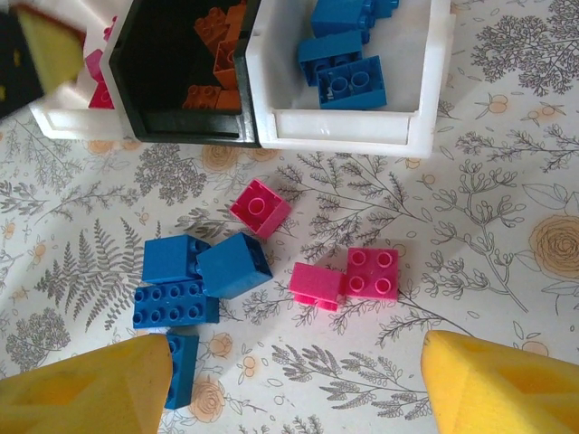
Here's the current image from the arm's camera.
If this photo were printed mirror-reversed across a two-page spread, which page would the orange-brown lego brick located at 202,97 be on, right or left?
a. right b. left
a. right
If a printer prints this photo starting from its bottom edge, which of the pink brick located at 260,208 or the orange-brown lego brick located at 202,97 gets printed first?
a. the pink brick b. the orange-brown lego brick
a. the pink brick
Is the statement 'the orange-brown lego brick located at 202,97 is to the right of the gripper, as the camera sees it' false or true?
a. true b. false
b. false
